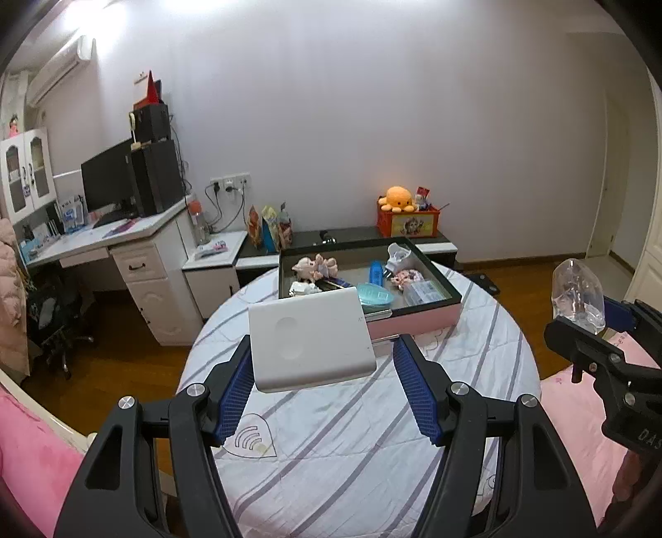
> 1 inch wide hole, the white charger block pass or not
No
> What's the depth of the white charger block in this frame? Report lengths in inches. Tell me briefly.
Around 3.9 inches.
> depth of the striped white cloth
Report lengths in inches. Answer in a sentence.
I'd say 8.6 inches.
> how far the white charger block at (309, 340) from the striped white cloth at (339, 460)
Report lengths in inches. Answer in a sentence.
It's about 8.3 inches.
